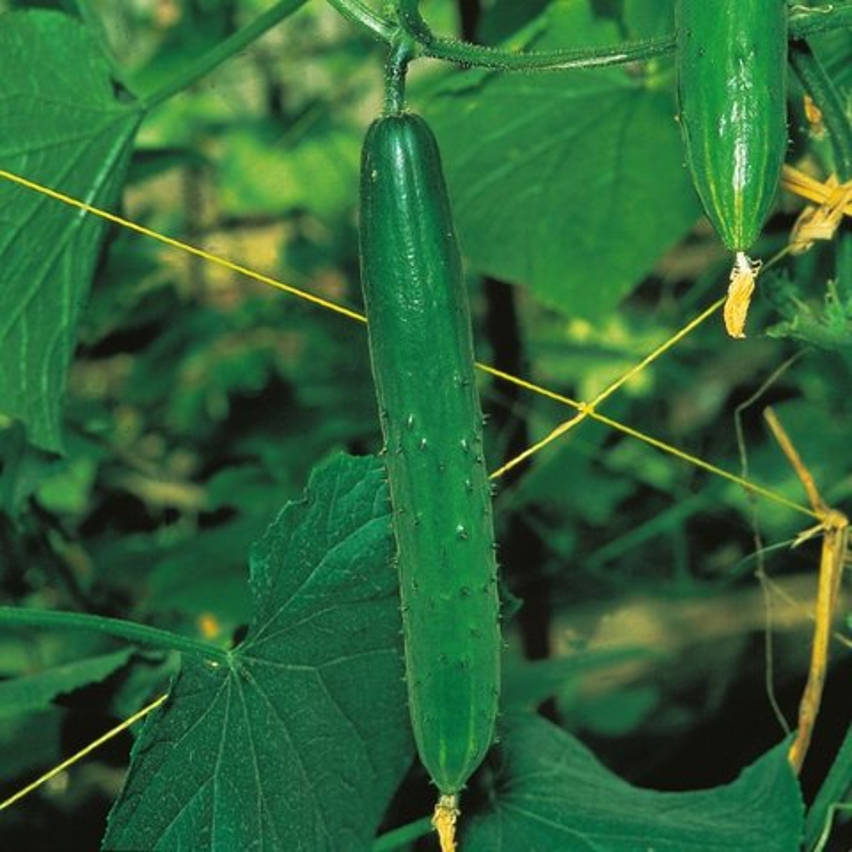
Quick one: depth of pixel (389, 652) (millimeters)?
Approx. 800 mm.

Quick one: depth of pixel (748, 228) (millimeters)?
Approx. 648 mm.

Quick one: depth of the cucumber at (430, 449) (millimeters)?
Approx. 686 mm.

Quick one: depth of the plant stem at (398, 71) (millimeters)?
Approx. 698 mm.

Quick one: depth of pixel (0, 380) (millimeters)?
Approx. 887 mm.

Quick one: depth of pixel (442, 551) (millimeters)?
Approx. 688 mm.

